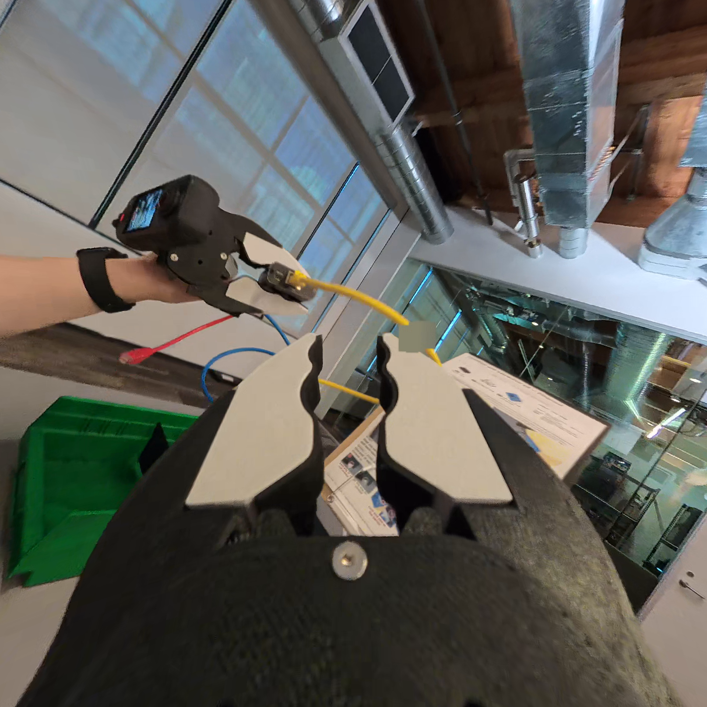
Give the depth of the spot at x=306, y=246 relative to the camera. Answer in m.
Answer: 3.31m
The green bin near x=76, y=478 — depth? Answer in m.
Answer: 0.42m
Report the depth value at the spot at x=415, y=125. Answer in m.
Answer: 2.74m
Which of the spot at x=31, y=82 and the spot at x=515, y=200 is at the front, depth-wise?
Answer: The spot at x=31, y=82
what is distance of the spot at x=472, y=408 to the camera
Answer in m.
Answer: 0.09m
